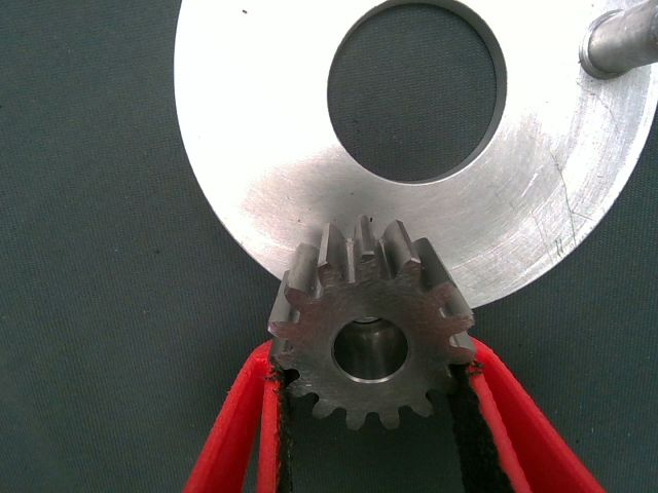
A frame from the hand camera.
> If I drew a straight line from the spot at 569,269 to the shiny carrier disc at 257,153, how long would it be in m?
0.107 m.
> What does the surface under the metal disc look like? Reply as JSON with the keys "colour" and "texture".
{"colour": "dark greenish grey", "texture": "finely textured, like fabric or a mat"}
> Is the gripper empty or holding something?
Holding a metal gear
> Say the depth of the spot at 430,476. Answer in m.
0.151 m.
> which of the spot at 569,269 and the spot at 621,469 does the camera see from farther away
The spot at 621,469.
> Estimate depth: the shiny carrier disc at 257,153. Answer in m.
0.115 m.
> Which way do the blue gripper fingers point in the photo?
The fingers are red, not blue; they point upward
